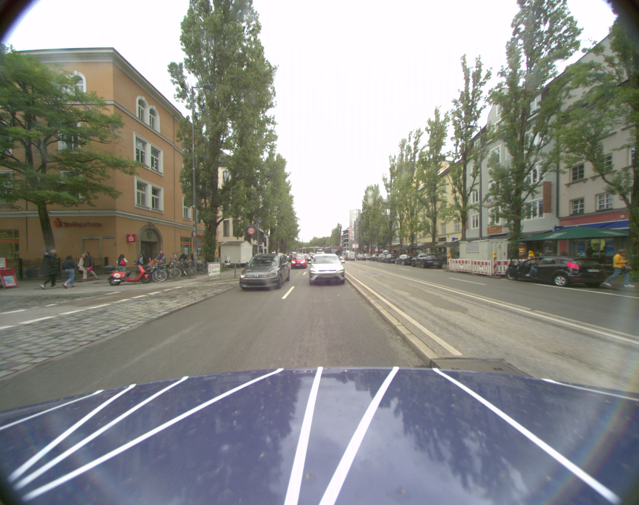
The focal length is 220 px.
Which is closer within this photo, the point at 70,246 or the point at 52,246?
the point at 52,246

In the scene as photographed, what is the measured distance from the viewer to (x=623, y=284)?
1000 centimetres

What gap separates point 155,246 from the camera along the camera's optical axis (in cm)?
2170

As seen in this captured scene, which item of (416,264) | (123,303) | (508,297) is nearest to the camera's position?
(123,303)

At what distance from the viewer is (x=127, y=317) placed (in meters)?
6.22

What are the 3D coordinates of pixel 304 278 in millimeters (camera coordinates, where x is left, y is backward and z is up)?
(1107, -15420, -1578)

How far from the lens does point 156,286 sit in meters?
11.8

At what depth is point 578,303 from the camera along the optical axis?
25.0 ft

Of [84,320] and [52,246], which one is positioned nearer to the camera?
[84,320]

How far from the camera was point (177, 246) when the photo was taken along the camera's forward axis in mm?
24636

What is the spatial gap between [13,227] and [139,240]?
8.65 meters

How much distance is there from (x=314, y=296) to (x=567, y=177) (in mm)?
26971

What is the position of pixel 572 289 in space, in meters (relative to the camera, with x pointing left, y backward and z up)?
(-12.08, -10.78, -1.64)

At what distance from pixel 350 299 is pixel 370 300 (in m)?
0.96

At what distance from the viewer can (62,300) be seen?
28.4ft

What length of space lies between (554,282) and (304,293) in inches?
469

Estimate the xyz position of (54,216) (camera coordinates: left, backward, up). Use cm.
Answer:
(2046, -1723, 295)

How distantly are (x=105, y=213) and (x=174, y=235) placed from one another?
7064 mm

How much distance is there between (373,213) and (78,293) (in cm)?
6143

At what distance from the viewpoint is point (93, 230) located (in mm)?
17254

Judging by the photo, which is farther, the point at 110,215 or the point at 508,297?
the point at 110,215

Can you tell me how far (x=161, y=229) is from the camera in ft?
72.4

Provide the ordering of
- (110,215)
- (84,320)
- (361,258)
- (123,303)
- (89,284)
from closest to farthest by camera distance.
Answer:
(84,320)
(123,303)
(89,284)
(110,215)
(361,258)
